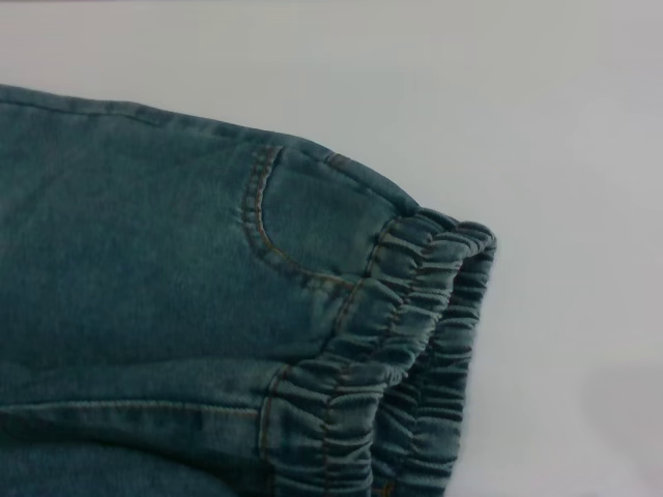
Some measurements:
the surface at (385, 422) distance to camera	26cm
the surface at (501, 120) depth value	36cm
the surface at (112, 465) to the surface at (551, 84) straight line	31cm
